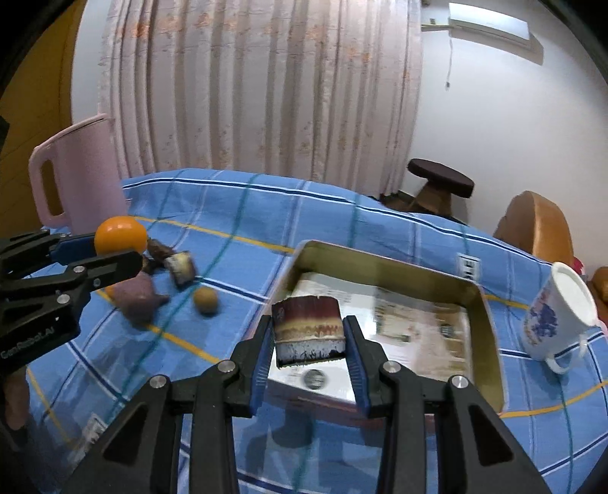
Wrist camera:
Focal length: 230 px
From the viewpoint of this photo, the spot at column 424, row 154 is 195.1 centimeters away.
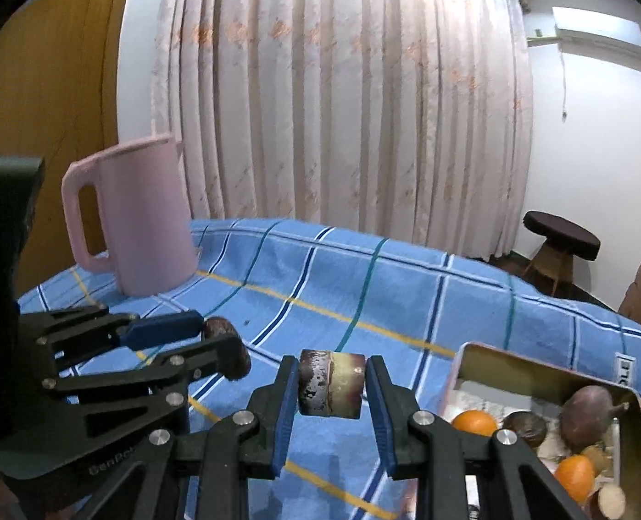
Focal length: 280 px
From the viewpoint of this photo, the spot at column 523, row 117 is 150.1 centimeters away.
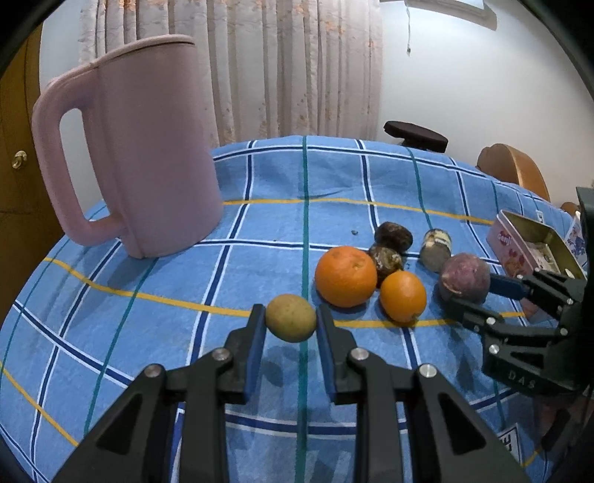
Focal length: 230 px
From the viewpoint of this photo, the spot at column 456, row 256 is 15.1 centimeters away.
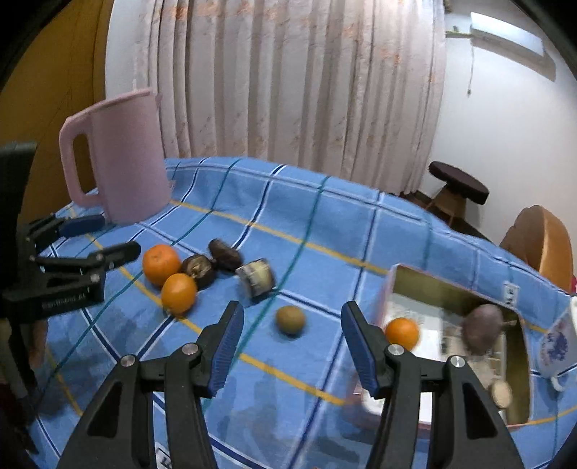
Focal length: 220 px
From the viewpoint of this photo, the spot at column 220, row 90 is 74.5 centimeters away.
